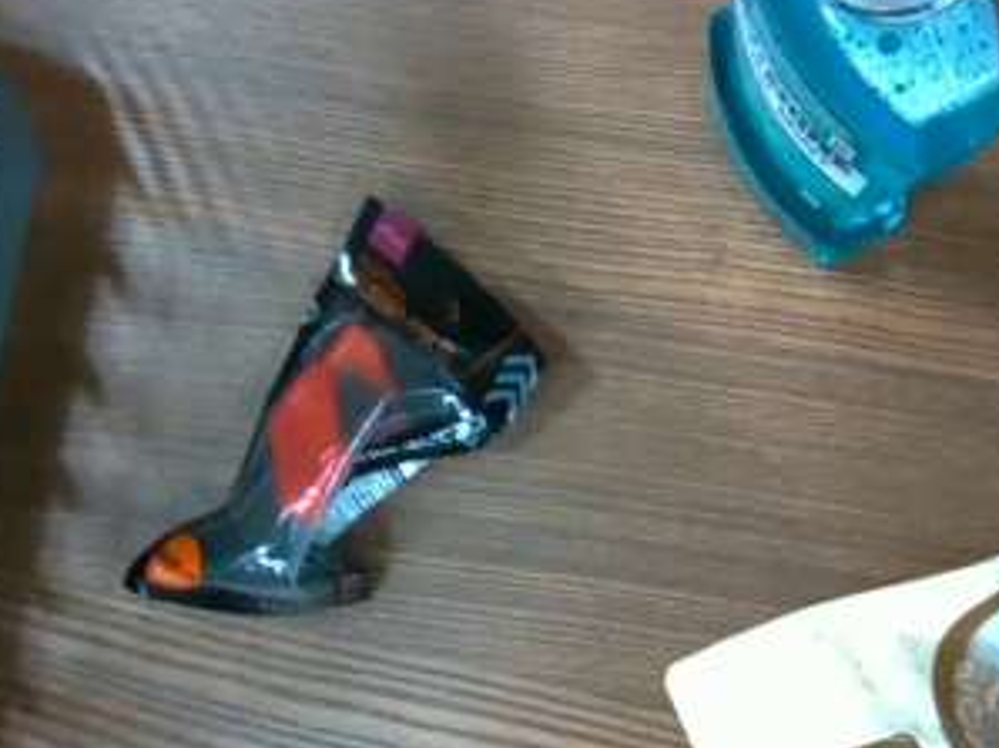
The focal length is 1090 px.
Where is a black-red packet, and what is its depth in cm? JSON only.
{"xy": [414, 367], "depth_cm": 32.7}
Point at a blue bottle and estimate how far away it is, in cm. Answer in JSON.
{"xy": [859, 62], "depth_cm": 19.6}
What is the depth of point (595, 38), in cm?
33.3
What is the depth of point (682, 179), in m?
0.333
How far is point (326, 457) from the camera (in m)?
0.317
